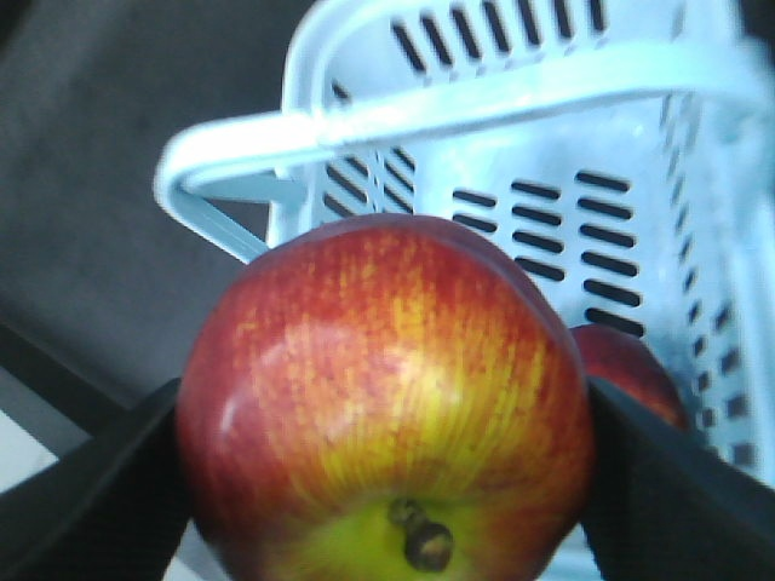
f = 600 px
Tap the lighter red apple on its side nearest the basket handle. Does it scoot right or left as the camera sees it? right
If the camera panned left, would the basket handle's distance from the centre of the view grow? no
Sorting by position in the frame with the highest in the image listed first, which of the basket handle or the lighter red apple comes first? the basket handle
